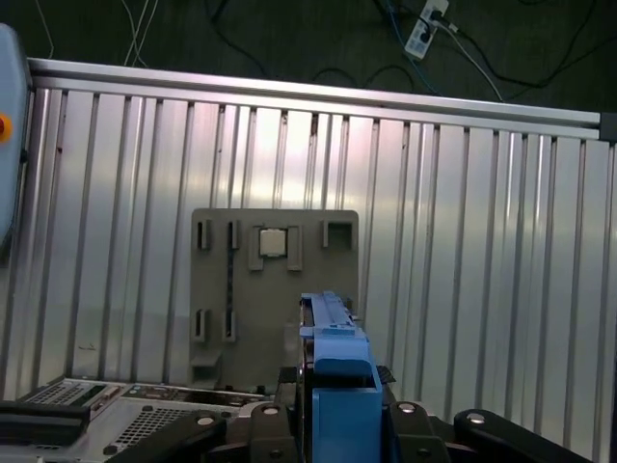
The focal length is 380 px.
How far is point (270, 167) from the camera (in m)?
0.484
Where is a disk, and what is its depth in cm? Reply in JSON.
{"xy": [335, 358], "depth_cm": 11.8}
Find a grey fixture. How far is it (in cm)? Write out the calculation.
Pixel: (275, 288)
Opposite edges: (272, 392), (276, 209)
Size in the image = √((276 - 272)² + (392 - 209)²) = 183 px
Real size ≈ 22.5 cm
Distance = focal length · real size / size in the image = 380 · 22.5 / 183 = 46.7 cm
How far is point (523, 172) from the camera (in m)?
0.499
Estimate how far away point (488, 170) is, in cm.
49.4
